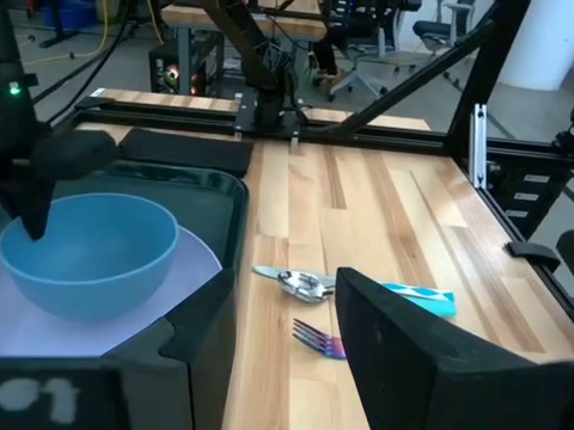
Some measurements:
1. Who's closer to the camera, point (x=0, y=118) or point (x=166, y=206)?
Point (x=0, y=118)
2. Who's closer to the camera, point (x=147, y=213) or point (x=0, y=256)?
Point (x=0, y=256)
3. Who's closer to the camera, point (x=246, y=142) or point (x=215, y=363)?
Point (x=215, y=363)
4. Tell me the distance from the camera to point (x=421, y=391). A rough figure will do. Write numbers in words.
Sixty-six millimetres
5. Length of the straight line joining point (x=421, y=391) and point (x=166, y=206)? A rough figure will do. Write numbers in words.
Five hundred five millimetres
